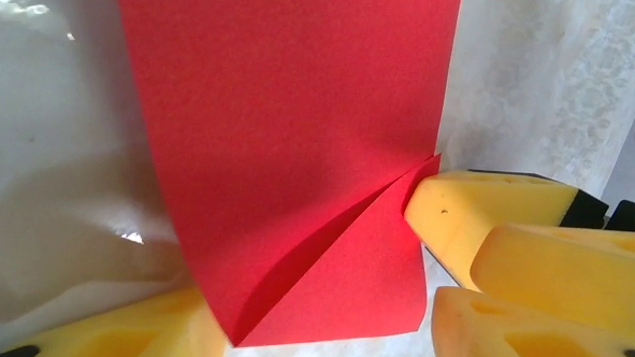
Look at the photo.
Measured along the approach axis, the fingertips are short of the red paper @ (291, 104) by 16 millimetres.
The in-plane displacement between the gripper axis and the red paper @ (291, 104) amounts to 9 millimetres to the left and 41 millimetres up.
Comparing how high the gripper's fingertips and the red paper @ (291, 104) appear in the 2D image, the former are lower.
